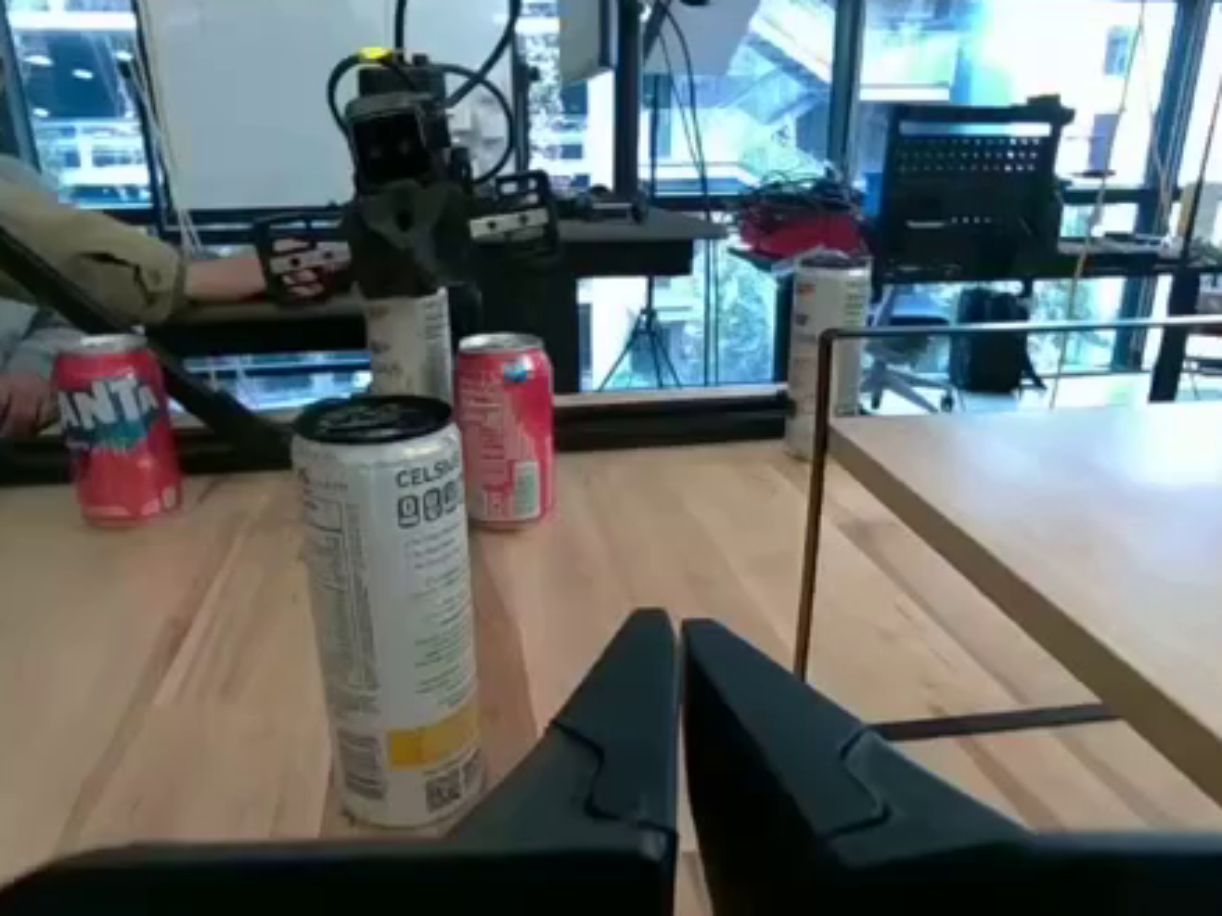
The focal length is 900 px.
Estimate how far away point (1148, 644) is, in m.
0.188
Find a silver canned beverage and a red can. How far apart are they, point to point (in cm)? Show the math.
Silver canned beverage: at (379, 446), depth ≈ 28.6 cm
Red can: at (107, 371), depth ≈ 57.7 cm
Gap across the image ≈ 25.9 cm
Depth gap = 57.7 − 28.6 = 29.1 cm
Straight-line distance = √(gap across the image² + depth gap²) = √(25.9² + 29.1²) = 39.0 cm
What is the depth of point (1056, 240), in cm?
255.8
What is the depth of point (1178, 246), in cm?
279.7
